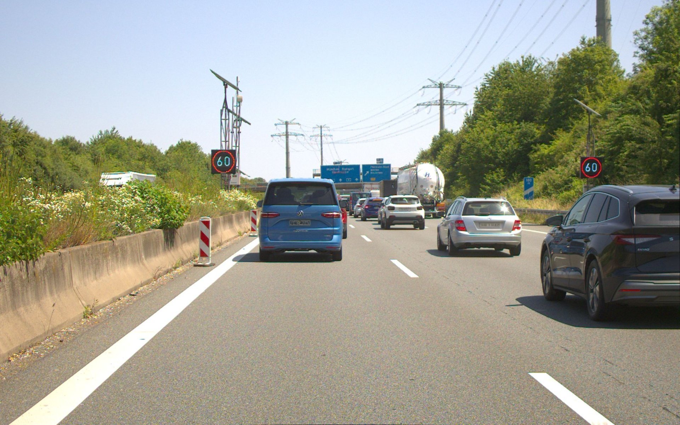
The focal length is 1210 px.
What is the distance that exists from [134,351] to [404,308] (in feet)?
17.7

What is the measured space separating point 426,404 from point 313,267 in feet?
51.6

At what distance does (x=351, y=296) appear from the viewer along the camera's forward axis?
702 inches

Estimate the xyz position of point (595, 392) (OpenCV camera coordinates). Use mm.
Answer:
(1950, 1390, 9191)

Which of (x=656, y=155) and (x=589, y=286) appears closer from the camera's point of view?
(x=589, y=286)

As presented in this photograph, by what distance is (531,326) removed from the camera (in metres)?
13.8

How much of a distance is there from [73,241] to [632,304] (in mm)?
6438

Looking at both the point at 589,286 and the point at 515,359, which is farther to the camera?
the point at 589,286

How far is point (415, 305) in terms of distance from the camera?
53.5ft

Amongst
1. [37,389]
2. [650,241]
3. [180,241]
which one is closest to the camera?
[37,389]

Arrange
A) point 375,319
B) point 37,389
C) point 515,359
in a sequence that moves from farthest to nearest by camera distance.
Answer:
point 375,319 → point 515,359 → point 37,389

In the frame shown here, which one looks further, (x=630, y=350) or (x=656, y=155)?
(x=656, y=155)

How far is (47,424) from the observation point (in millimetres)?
7897

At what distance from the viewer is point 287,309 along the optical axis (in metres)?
15.7

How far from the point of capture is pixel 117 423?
788cm

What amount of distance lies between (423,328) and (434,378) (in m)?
3.80

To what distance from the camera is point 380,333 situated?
13120 mm

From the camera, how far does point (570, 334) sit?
13035mm

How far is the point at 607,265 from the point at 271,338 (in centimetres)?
424

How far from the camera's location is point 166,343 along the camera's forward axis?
40.0ft

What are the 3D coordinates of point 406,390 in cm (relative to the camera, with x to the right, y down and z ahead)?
(53, 140, 938)

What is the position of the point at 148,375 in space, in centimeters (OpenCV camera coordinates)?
(-156, 137, 997)

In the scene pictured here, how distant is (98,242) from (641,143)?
157 feet
